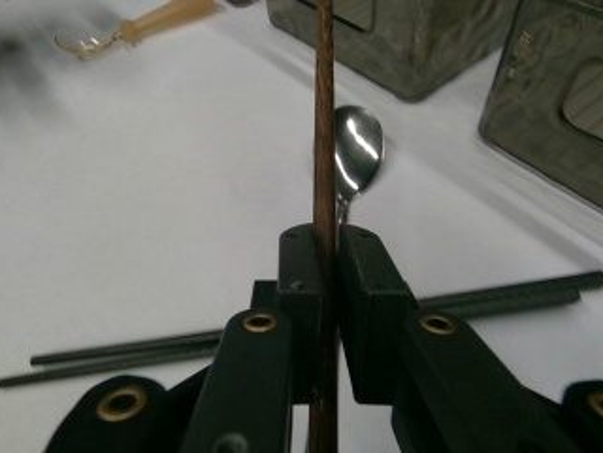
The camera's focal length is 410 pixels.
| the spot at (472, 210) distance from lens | 194 mm |
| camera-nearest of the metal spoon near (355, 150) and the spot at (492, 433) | the spot at (492, 433) |
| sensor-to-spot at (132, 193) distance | 228 mm |
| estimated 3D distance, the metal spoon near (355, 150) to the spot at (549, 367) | 123 mm |
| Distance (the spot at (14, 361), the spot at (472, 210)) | 219 mm |
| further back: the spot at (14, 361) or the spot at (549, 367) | the spot at (14, 361) |
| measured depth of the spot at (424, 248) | 185 mm |
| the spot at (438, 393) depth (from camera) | 56 mm |
